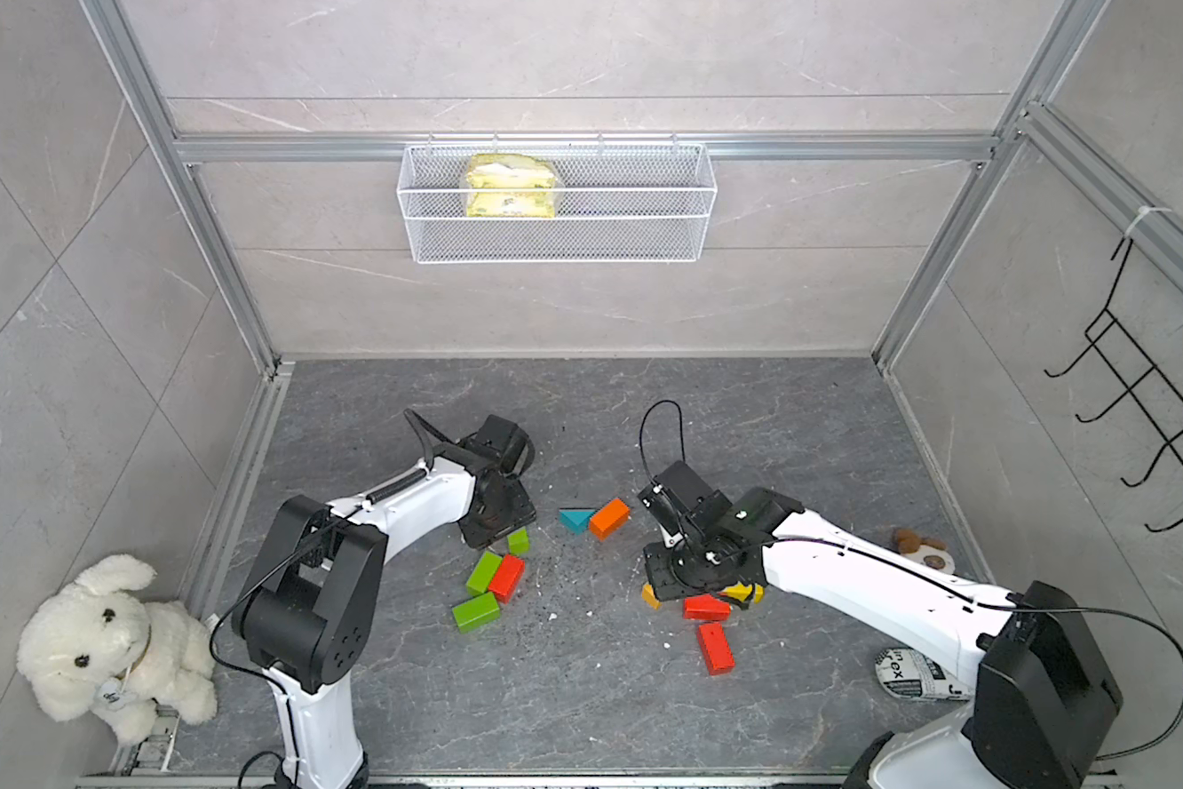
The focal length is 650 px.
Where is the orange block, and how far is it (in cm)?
(611, 517), 98.1 cm
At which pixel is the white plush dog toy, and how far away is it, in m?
(96, 647), 0.712 m
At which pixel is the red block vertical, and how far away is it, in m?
(717, 652), 0.869 m
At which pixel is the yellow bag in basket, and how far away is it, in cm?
(500, 186), 89.2 cm
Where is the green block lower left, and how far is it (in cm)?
(469, 615), 88.7 cm
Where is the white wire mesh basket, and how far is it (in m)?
(610, 210), 0.901 m
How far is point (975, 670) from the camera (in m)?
0.454
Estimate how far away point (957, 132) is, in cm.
93.4
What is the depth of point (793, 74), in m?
0.873
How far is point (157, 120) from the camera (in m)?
0.888
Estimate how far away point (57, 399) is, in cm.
74.2
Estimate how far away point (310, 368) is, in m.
1.222
